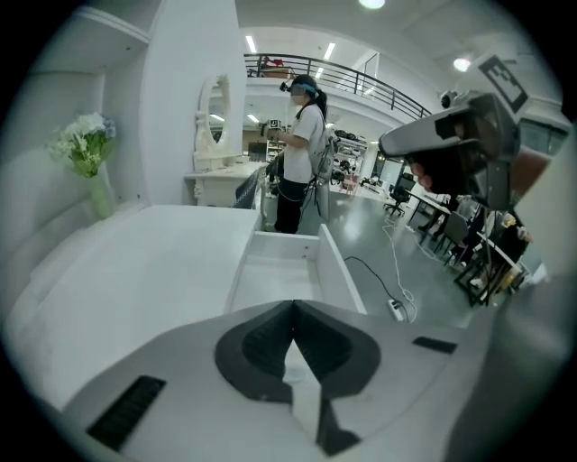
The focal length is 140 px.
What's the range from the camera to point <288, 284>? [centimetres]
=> I'd say 32.5 centimetres.
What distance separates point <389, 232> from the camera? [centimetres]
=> Somewhere near 211.6 centimetres.
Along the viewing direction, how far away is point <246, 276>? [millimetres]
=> Looks like 327 millimetres.
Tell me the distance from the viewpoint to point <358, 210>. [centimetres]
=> Around 284.1 centimetres.
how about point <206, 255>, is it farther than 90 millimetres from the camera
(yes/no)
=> Yes.
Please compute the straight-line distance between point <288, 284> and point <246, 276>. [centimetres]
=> Close to 11.0 centimetres.
